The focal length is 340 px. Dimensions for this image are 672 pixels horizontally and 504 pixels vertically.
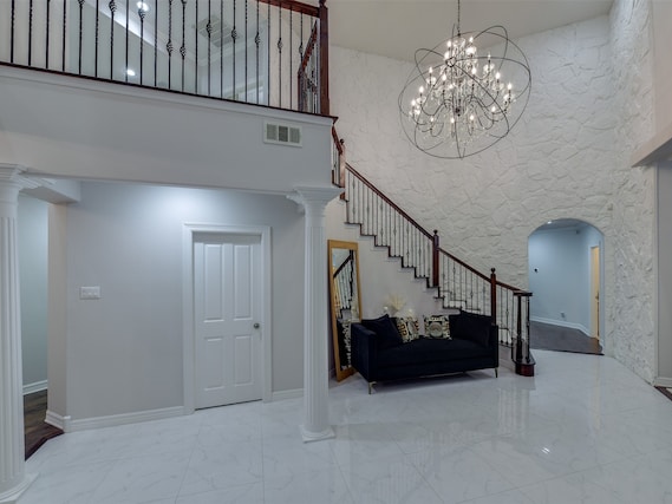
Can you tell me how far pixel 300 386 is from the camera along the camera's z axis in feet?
13.5

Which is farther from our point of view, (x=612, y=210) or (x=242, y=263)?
(x=612, y=210)

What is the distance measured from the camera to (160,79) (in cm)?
726

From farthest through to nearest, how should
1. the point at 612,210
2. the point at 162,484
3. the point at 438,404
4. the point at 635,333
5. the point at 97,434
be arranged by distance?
the point at 612,210 > the point at 635,333 > the point at 438,404 > the point at 97,434 > the point at 162,484

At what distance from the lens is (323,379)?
3170mm

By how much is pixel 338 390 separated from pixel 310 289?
1.86 m

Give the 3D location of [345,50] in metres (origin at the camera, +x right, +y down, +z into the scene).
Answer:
(0.19, -4.05, 6.86)

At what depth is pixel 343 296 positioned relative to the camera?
193 inches

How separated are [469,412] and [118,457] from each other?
3357 mm

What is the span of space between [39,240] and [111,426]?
2532mm

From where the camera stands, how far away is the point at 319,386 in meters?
3.15

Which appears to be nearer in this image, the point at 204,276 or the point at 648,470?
the point at 648,470

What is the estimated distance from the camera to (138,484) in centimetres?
256

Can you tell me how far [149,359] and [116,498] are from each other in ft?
4.47

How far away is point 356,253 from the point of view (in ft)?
16.9

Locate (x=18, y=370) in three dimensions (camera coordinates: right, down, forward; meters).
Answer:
(-2.25, 0.84, 2.45)

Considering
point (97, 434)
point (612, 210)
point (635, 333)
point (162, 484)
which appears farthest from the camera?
point (612, 210)

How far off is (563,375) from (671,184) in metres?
2.85

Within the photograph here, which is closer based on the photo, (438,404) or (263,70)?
(438,404)

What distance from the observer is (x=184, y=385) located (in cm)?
367

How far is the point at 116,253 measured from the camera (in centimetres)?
348

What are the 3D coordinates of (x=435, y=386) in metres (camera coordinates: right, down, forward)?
(1.30, 1.76, 4.44)

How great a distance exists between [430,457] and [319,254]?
195cm
